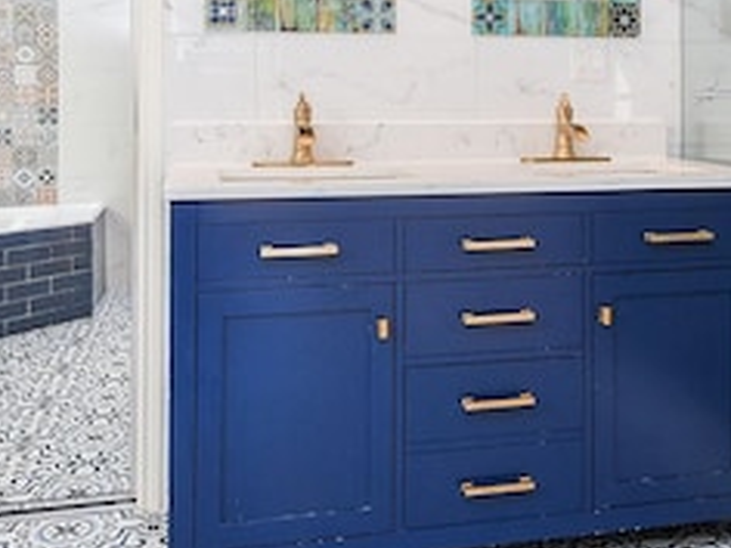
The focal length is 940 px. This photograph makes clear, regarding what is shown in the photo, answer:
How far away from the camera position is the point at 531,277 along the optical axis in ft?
6.78

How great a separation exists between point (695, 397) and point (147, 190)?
4.62 feet

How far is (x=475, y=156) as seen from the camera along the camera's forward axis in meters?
2.52

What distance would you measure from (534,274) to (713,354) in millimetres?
478

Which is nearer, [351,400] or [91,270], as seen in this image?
[351,400]

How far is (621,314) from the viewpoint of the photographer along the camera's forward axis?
2122mm

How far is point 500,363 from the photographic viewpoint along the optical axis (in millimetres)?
2080

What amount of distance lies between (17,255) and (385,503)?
3.73ft

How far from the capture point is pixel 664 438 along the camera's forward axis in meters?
2.20

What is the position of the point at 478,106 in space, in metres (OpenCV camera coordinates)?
(0.31, -0.46, 2.51)

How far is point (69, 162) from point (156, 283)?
38 cm

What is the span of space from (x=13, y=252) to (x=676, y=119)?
6.03 ft

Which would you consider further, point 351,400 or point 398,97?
point 398,97

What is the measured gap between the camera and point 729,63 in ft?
8.35

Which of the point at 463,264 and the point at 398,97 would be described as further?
the point at 398,97

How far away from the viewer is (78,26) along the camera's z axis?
2355mm

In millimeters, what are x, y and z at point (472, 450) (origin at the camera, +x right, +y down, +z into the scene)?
(230, 366, 2097)

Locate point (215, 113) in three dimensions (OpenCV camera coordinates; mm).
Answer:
(-383, -418, 2381)

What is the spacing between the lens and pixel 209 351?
1.94 meters

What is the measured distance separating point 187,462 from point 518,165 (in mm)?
1085

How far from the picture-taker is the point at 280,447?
201 centimetres
